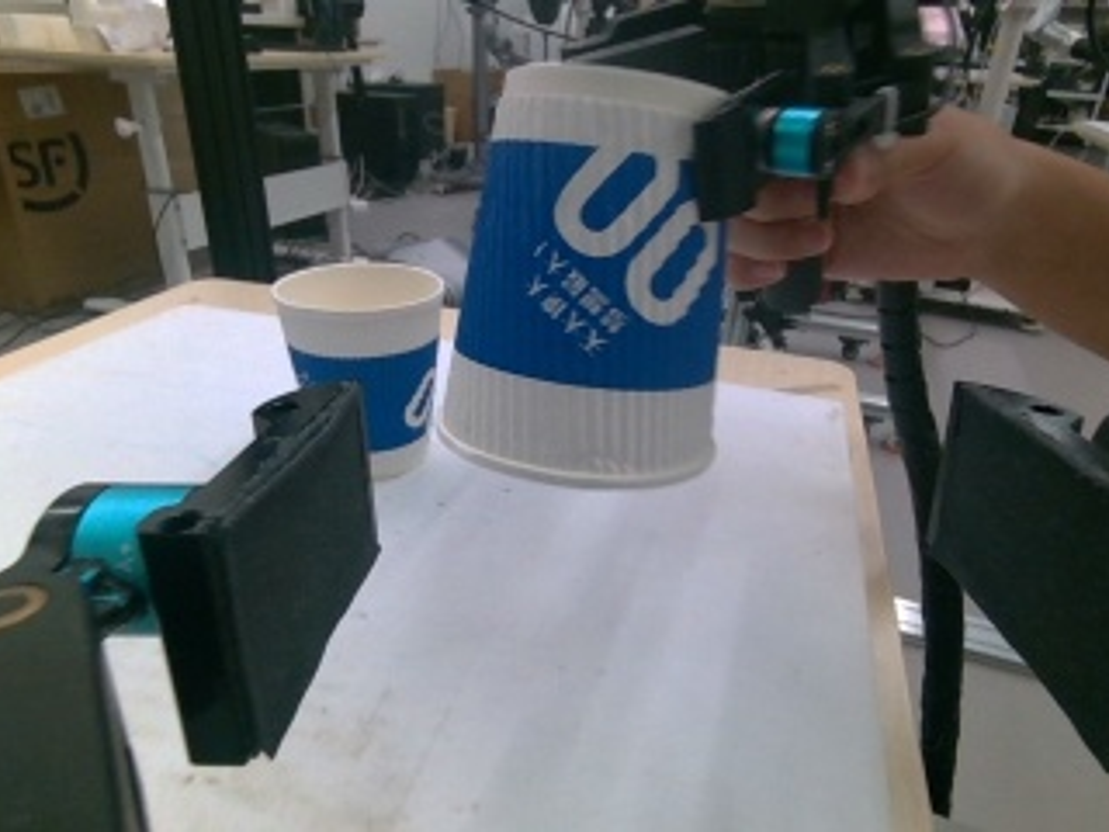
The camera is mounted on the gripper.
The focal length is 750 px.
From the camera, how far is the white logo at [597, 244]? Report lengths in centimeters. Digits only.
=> 16.6
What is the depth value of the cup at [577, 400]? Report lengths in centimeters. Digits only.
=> 17.3
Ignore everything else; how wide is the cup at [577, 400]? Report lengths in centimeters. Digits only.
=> 6.1
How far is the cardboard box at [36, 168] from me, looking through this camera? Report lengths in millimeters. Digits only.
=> 2068
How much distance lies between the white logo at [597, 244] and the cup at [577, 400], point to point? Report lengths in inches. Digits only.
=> 1.4
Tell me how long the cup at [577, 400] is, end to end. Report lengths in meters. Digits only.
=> 0.093
